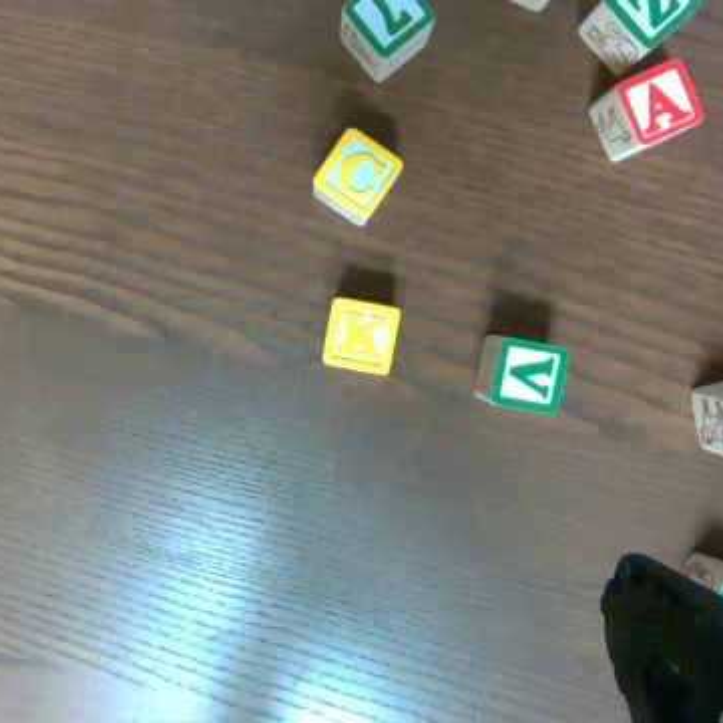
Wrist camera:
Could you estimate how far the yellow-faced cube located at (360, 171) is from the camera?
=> 28.5 cm
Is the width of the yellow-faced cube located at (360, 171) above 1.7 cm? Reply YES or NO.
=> YES
